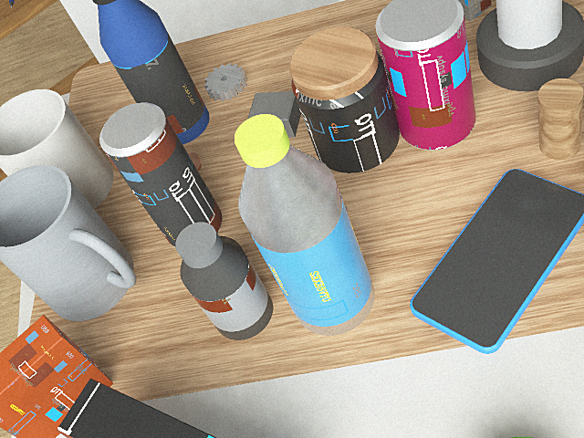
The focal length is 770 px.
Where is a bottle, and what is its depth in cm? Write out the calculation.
Position in the image: (223, 282)
Endpoints: (194, 298), (249, 262)
Size in pixels = sqrt((249 - 194)^2 + (298 - 262)^2) = 66 px
Real size ≈ 4.7 cm
Depth = focal length * real size / size in pixels = 770 * 4.7 / 66 = 54.8 cm
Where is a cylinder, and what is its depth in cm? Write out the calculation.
Position in the image: (560, 119)
Endpoints: (561, 78), (561, 159)
Size in pixels = 159 - 78 = 81 px
Real size ≈ 6.5 cm
Depth = focal length * real size / size in pixels = 770 * 6.5 / 81 = 61.8 cm
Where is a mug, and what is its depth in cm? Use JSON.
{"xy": [57, 149], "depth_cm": 66.1}
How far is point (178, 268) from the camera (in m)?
0.653
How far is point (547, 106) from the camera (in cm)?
57.2
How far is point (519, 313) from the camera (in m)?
0.539
